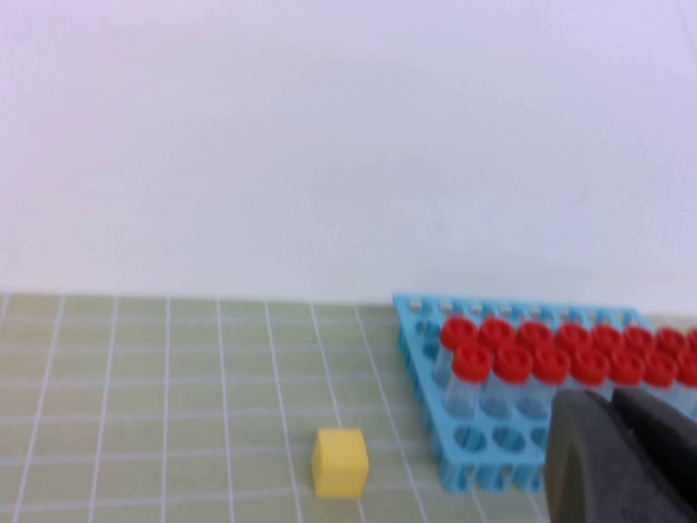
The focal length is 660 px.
<question>Distance of the rack located at <425, 328> from the lens?</question>
<answer>about 26.9 inches</answer>
<question>Measure how far the spot at pixel <2, 348> and the rack located at <425, 328> are from each other.</question>
<answer>about 16.2 inches</answer>
<question>I want to know how far the spot at pixel <105, 134> is from the spot at pixel <391, 96>.</question>
<answer>about 10.7 inches</answer>
<question>From the camera, how far is the spot at pixel <105, 134>?</question>
<answer>about 24.8 inches</answer>
<question>How far into the scene is the spot at pixel <391, 96>, counting from the camera?</question>
<answer>about 24.5 inches</answer>
<question>How far is the spot at pixel <306, 377> located from the spot at pixel <203, 485>?</question>
<answer>about 6.6 inches</answer>
<question>Compare the spot at pixel <2, 348> with the spot at pixel <203, 485>: which one is closer to the camera?</question>
<answer>the spot at pixel <203, 485></answer>
